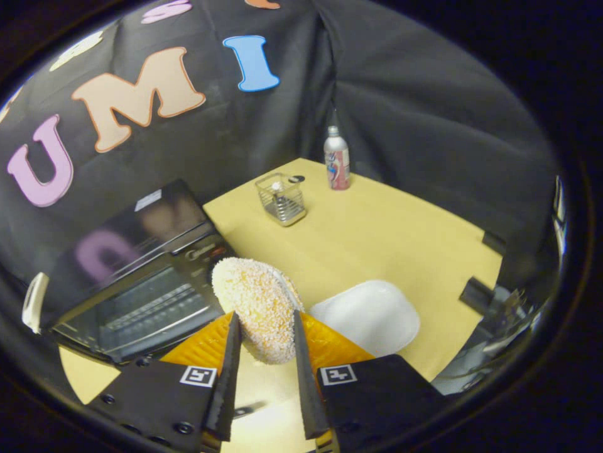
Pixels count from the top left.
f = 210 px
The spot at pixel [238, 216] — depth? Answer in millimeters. 522 millimeters
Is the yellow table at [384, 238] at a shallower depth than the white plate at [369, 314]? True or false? false
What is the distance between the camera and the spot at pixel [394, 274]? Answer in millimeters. 325 millimeters
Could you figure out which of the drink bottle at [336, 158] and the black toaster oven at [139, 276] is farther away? the drink bottle
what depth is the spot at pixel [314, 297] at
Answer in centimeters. 31.1 centimeters
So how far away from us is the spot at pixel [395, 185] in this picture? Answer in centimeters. 89.5 centimeters
